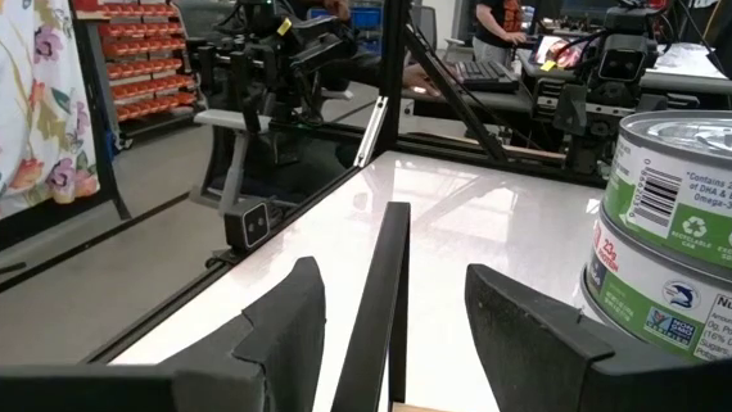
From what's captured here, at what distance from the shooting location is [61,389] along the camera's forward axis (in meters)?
0.034

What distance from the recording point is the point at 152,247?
198.5cm

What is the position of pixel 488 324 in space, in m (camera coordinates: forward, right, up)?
(0.089, 0.026, -0.025)

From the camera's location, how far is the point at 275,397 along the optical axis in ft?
0.211

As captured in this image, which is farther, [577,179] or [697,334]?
[577,179]

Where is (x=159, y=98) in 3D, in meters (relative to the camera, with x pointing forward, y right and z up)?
(3.390, -1.704, 0.891)

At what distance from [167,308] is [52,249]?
6.548 feet

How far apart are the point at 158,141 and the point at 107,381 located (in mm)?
3730

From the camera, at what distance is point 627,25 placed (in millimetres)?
530

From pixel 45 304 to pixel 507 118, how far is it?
5.889 feet

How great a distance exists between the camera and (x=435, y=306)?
0.415m

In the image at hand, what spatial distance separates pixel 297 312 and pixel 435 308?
354mm

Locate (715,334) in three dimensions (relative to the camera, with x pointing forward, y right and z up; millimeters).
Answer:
(118, 99, -36)

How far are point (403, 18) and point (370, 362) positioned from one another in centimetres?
73.0

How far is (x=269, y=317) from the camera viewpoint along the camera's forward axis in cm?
7.3

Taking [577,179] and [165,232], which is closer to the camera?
[577,179]

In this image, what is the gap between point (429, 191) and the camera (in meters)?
0.669

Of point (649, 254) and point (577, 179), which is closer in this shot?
point (649, 254)

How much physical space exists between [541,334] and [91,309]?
1896 mm

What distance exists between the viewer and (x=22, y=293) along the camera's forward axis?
5.354 feet

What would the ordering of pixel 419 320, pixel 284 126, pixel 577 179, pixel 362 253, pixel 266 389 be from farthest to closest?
pixel 284 126 → pixel 577 179 → pixel 362 253 → pixel 419 320 → pixel 266 389

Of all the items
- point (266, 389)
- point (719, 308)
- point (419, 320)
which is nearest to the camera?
point (266, 389)

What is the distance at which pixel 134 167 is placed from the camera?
9.282ft
